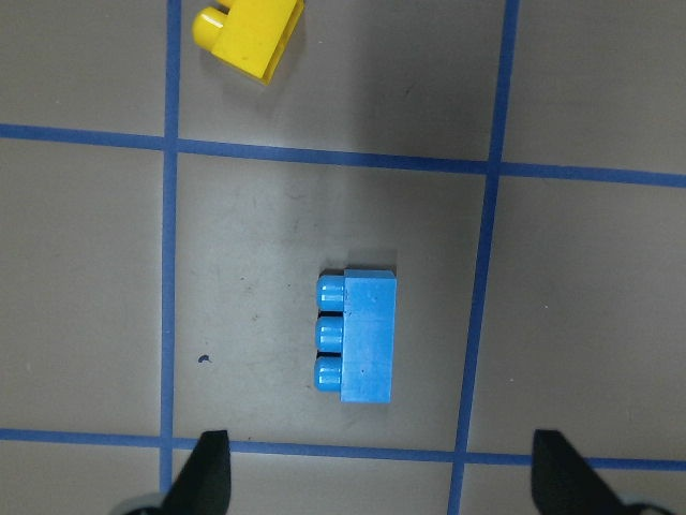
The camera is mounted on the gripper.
Suppose the yellow block located at (249, 38) slid a tiny bit left within the picture. Would its on-screen distance from the blue block located at (356, 332) grow?

yes

Two claims: the blue block located at (356, 332) is to the left of the yellow block located at (249, 38), or the blue block located at (356, 332) is to the right of the yellow block located at (249, 38), from the camera's view. Which direction appears in the true claim: left or right?

right

